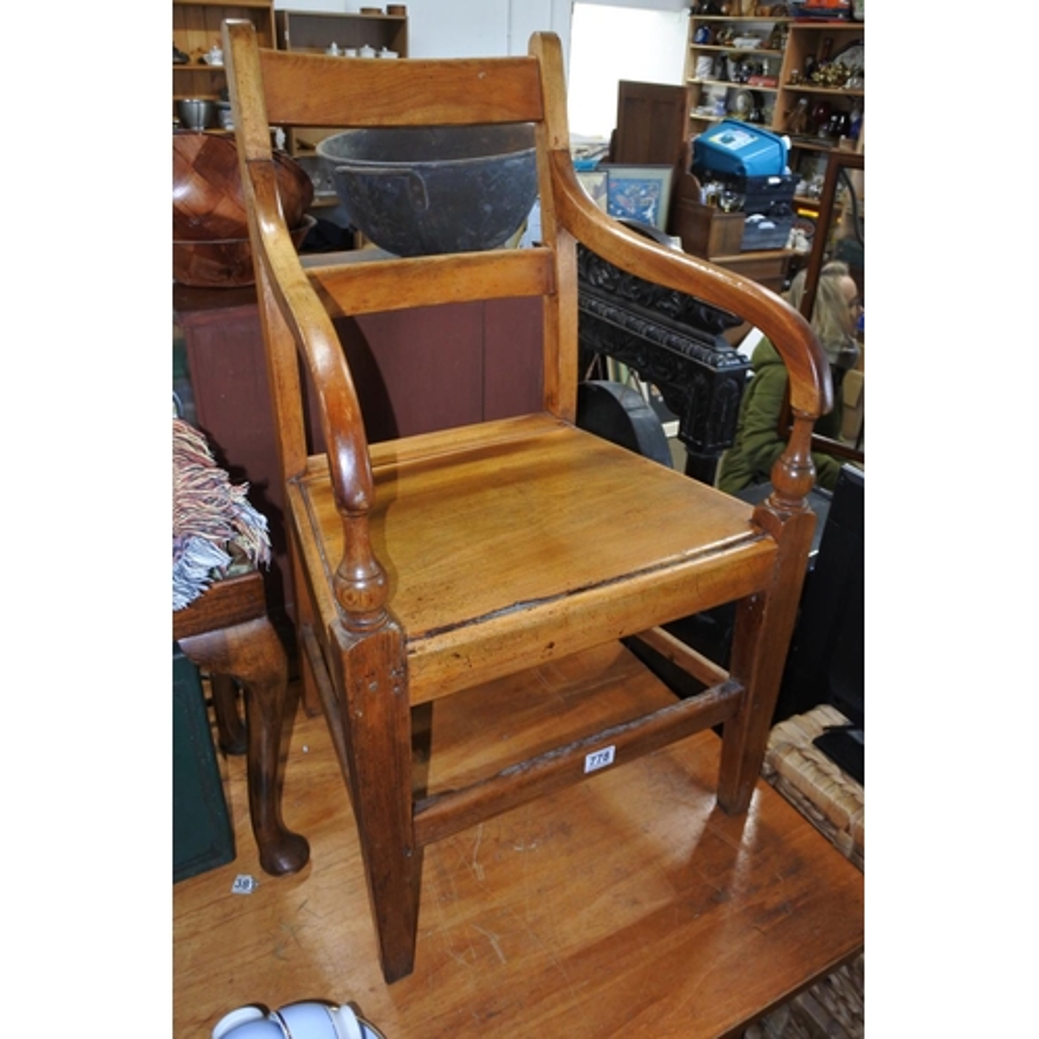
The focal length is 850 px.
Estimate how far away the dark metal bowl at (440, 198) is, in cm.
106.3
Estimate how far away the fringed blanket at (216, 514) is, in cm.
76.8
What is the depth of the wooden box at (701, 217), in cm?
293.2
